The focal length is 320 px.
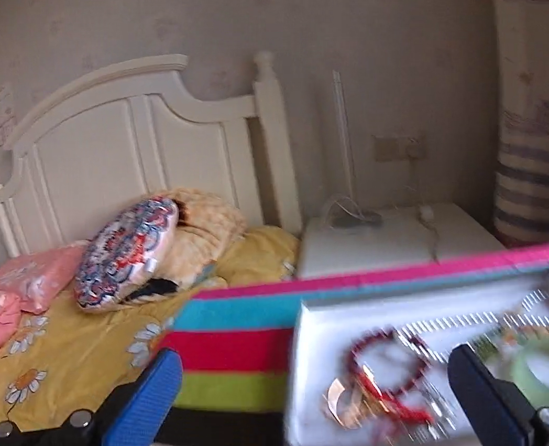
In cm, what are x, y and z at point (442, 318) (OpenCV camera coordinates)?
(16.5, 9.2, 27.7)

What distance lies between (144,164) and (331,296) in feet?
3.132

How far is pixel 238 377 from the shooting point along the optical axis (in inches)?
10.74

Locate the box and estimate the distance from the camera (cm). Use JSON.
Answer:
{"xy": [311, 334], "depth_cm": 30.0}

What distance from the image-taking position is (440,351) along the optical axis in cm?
24.0

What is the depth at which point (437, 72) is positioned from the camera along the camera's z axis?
0.863 metres

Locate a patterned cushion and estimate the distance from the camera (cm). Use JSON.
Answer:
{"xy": [128, 250], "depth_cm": 70.9}

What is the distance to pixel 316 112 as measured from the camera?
0.971m

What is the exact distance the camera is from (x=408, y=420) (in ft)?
0.587

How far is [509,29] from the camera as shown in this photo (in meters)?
0.569

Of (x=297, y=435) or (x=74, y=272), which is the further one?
(x=74, y=272)

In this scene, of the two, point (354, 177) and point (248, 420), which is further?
point (354, 177)

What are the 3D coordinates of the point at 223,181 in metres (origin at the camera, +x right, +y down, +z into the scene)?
(-0.168, -0.137, 1.048)

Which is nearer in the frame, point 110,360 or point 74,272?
point 110,360

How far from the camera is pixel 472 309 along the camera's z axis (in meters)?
0.276

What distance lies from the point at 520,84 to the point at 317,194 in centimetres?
71.1

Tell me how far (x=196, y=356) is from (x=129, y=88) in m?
0.999

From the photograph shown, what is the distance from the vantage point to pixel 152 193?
3.590ft

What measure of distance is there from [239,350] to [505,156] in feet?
2.658
